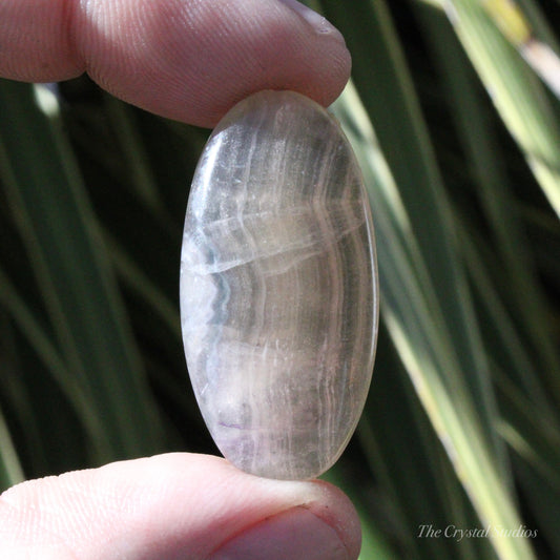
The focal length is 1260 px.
Along the viewing direction, how far away is the oval stone?
A. 9.3 inches B. 28.4 inches C. 16.3 inches D. 5.4 inches
=> D
What's the z-distance of the surface at (161, 30) from the camera?
A. 2.9 inches B. 5.5 inches
=> B
Checking: how far is the surface at (121, 475) from my camera right now?
A. 11.6 inches B. 5.3 inches
=> B
Compute the depth of the surface at (320, 147) in camera coordinates.
A. 1.0 inches B. 5.5 inches C. 3.1 inches D. 1.7 inches
=> B
